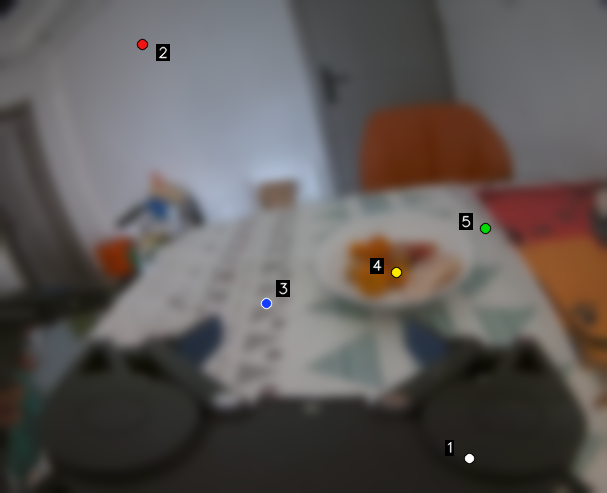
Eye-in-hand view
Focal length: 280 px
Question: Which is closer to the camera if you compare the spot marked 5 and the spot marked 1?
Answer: The spot marked 1, it seems.

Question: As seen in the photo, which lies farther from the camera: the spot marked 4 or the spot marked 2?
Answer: The spot marked 2, it's more distant.

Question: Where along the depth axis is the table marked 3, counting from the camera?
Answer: Looks like 14.6 inches.

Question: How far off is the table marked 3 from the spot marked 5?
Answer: 13.6 inches

